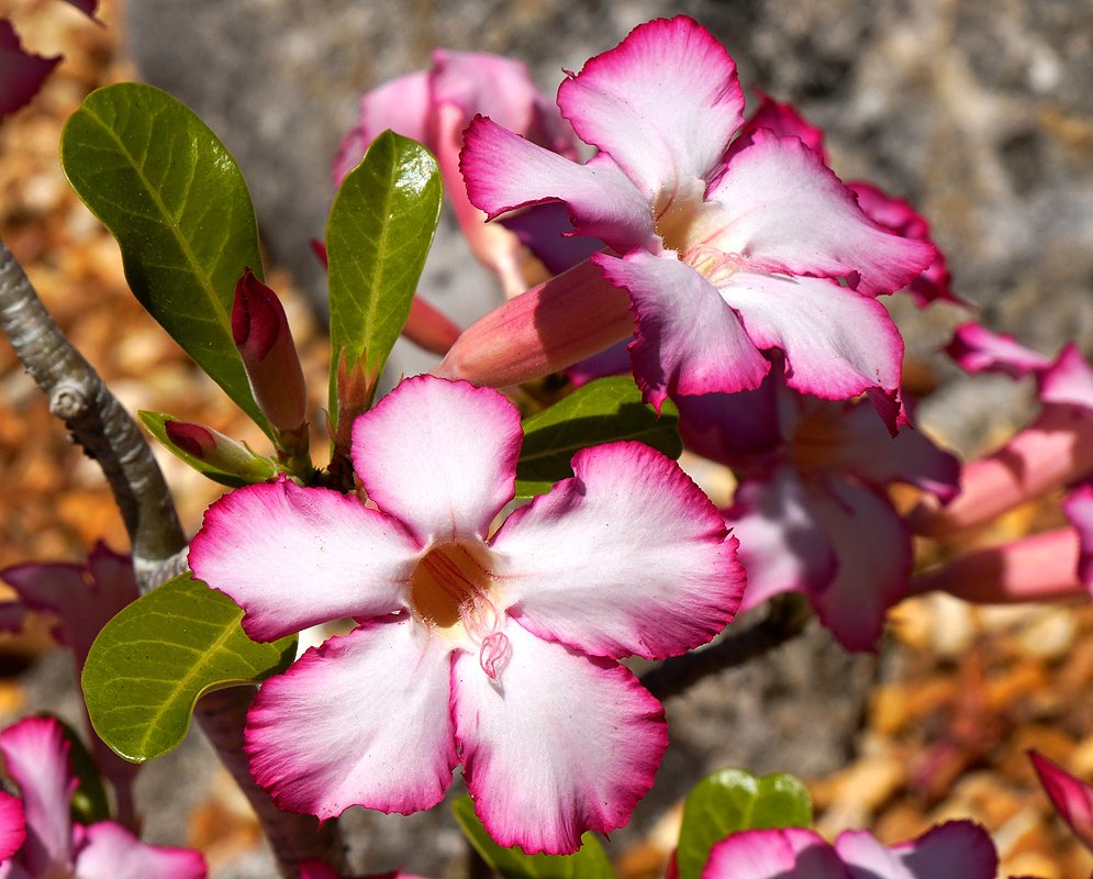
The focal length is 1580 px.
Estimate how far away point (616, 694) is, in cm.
19.5
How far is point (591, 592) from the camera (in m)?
0.196
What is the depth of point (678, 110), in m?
0.218
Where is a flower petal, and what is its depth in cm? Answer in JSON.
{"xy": [620, 557], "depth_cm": 19.4}
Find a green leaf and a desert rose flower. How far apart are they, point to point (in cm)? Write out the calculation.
Green leaf: at (169, 218), depth ≈ 21.9 cm
Desert rose flower: at (471, 618), depth ≈ 20.9 cm
Difference in the image plane ≈ 6.9 cm
Depth difference = 21.9 − 20.9 = 1.0 cm
Distance = √(difference in the image plane² + depth difference²) = √(6.9² + 1.0²) = 7.0 cm
